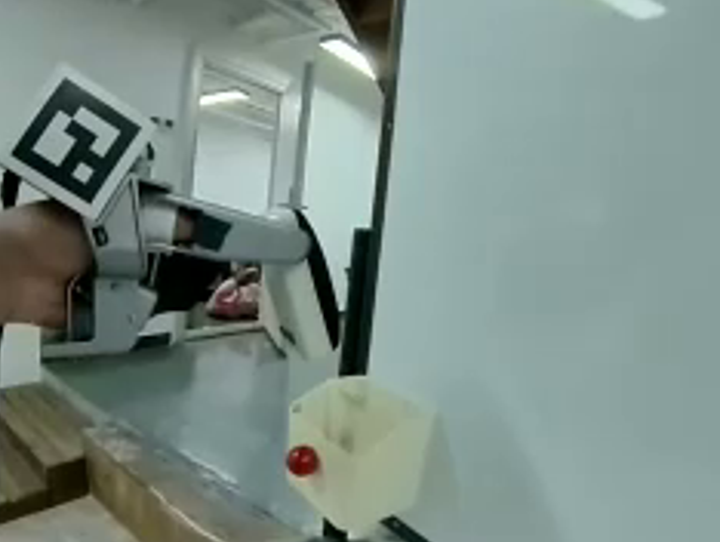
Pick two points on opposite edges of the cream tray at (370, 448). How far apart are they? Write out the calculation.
Actual span ≈ 13.5 cm
Edges: (288, 438), (421, 474)
Span in the image = √((421 − 288)² + (474 − 438)²) = 138 px
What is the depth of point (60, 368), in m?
2.452
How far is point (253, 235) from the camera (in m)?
0.296
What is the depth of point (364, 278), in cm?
52.8
